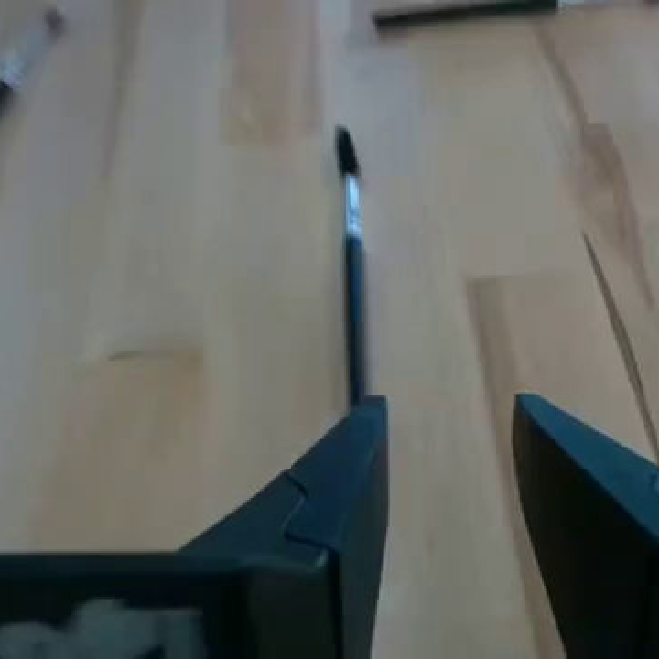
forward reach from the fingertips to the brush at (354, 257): 10.5 cm.
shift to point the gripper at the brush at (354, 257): Left by 2.8 cm, then up by 0.5 cm.
